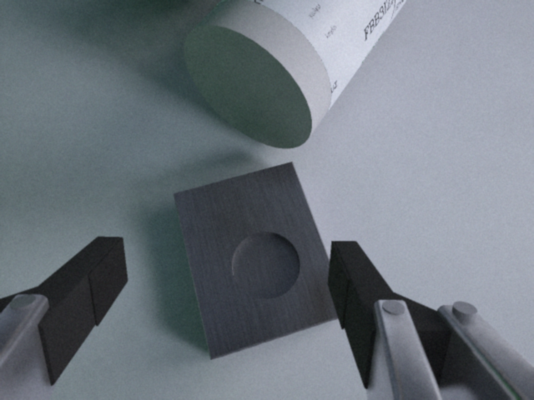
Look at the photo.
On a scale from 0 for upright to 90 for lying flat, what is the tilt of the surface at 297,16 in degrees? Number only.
70
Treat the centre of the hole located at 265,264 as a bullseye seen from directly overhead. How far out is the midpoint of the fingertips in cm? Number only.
1.3
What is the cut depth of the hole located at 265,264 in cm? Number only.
0.5
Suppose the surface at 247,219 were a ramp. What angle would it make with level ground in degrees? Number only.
0
